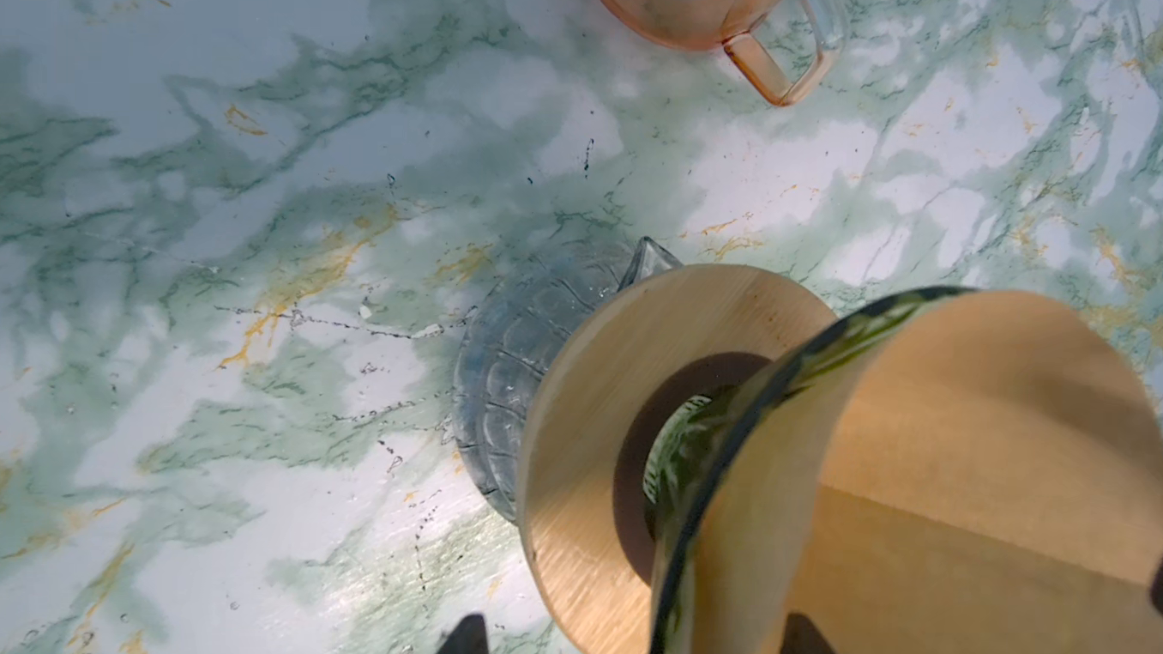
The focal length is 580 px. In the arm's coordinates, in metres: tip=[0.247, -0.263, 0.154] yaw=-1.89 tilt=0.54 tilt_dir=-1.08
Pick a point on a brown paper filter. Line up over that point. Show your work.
Brown paper filter: at (976, 505)
Where the gripper would land: (560, 543)
Gap right in the picture ≈ 0.078 m
Gap up in the picture ≈ 0.011 m
Picture right, in the arm's axes = (cos(yaw), sin(yaw)) = (cos(-1.89), sin(-1.89)) = (-0.314, -0.949)
Picture up, in the arm's axes = (-sin(yaw), cos(yaw)) = (0.949, -0.314)
Move = gap right × picture right + gap up × picture up = 0.078 × (-0.314, -0.949) + 0.011 × (0.949, -0.314) = (-0.014, -0.077) m
Target = tip + move = (0.247, -0.263) + (-0.014, -0.077) = (0.233, -0.340) m
Distance to move = √((-0.014)² + (-0.077)²) = 0.078 m
Lined up before the move (within 0.02 m)? 0.078 ≥ 0.02, so no
